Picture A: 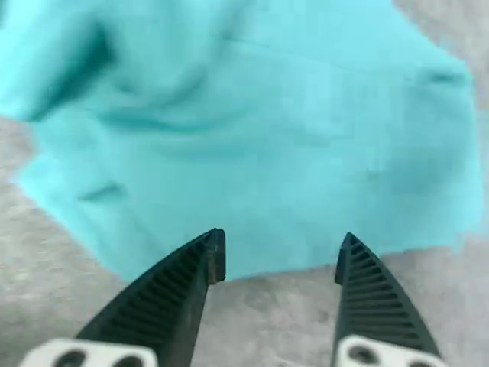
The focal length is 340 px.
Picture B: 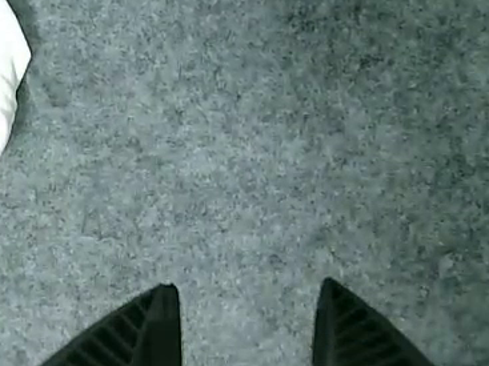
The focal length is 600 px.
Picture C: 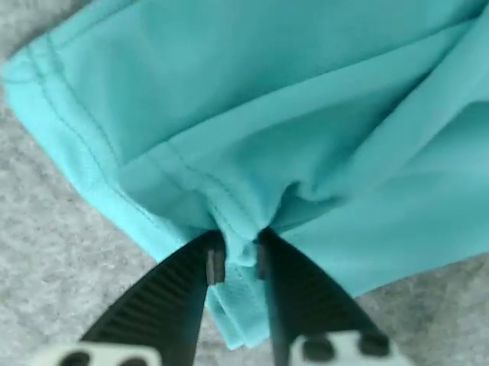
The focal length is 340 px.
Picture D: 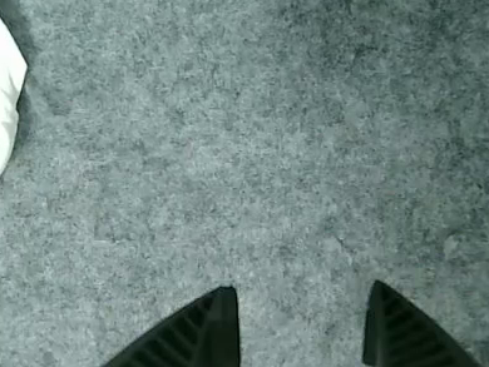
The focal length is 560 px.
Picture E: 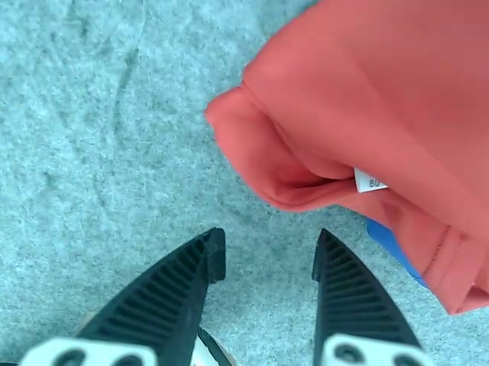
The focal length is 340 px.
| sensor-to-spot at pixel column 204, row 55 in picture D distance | 21.1 cm |
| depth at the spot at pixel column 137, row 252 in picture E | 21.6 cm |
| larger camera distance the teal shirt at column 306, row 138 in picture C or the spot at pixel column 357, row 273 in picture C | the spot at pixel column 357, row 273 in picture C |
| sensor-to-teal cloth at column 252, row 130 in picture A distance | 15.6 cm |
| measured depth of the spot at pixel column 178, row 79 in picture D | 21.4 cm |
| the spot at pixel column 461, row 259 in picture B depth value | 23.0 cm |
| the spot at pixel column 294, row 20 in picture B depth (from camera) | 21.9 cm |
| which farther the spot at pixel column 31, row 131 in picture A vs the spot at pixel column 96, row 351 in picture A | the spot at pixel column 31, row 131 in picture A |
